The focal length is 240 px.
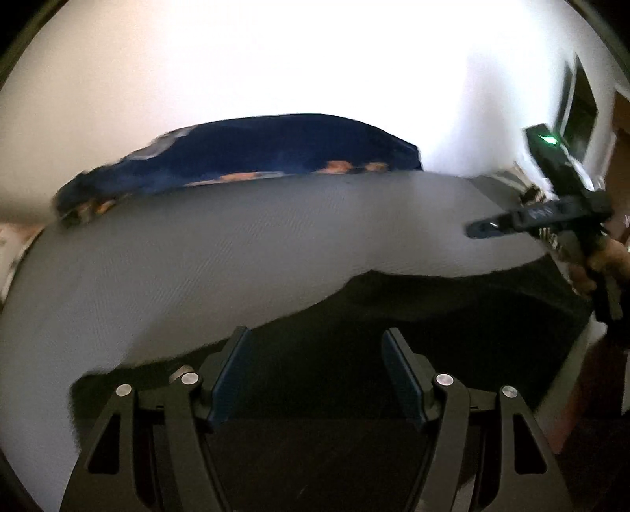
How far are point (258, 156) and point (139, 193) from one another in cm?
23.9

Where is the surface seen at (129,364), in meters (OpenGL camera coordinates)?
(-0.181, -0.096, -0.172)

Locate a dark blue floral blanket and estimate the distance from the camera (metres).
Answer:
[244, 158], 0.376 metres

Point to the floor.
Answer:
(583, 386)

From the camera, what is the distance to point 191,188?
1.272 feet

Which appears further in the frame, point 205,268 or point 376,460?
point 205,268

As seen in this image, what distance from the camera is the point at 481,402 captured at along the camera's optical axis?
6.2 centimetres

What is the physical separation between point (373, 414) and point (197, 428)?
15.7 cm

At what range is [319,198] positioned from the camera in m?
0.40

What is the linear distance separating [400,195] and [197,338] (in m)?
0.43

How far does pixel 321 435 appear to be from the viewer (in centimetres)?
15.1

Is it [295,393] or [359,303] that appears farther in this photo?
[359,303]

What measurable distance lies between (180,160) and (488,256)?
1.827ft

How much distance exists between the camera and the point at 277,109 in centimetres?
41.2

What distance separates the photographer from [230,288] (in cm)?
25.4

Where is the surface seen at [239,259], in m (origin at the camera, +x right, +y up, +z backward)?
(-0.091, 0.009, -0.285)

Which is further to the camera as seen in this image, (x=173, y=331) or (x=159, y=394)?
(x=173, y=331)

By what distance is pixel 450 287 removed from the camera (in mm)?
279

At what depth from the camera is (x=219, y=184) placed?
40.2 cm
